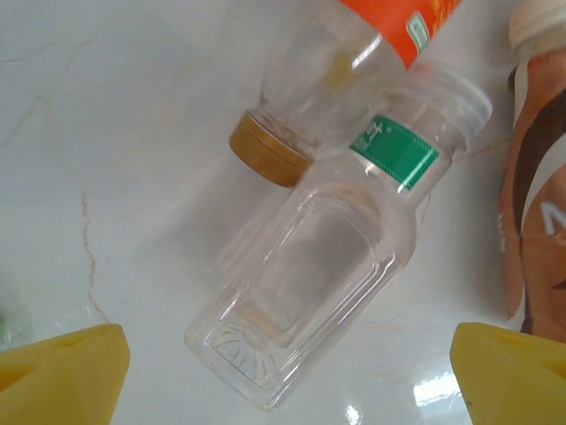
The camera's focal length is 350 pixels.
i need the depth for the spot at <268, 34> 18.6 cm
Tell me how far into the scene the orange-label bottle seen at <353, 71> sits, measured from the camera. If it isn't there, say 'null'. 14.0 cm
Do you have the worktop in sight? Yes
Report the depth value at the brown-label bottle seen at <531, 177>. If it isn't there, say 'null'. 13.9 cm
